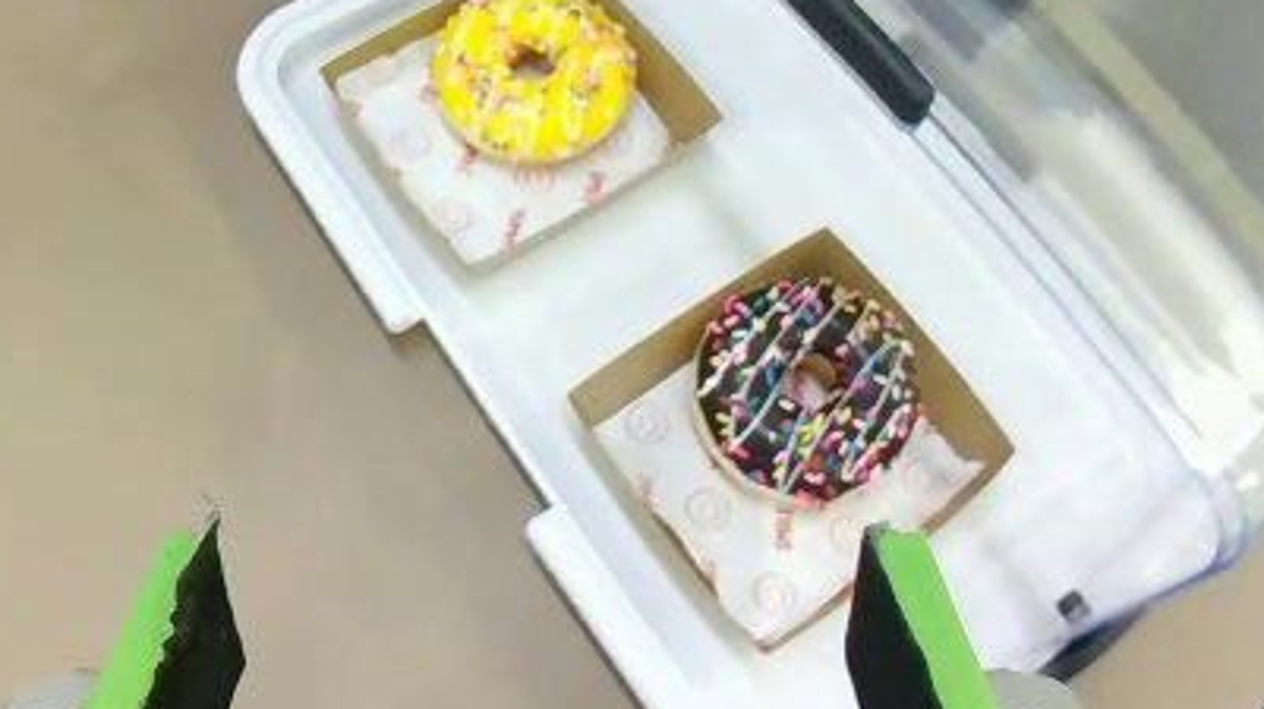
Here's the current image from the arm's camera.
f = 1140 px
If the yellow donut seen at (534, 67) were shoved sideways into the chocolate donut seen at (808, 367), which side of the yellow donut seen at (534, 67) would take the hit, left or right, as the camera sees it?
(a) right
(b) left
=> a
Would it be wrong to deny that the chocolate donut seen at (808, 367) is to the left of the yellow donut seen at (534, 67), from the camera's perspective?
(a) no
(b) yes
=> a
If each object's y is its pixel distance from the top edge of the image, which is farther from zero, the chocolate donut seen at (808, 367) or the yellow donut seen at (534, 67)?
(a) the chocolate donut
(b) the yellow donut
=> a
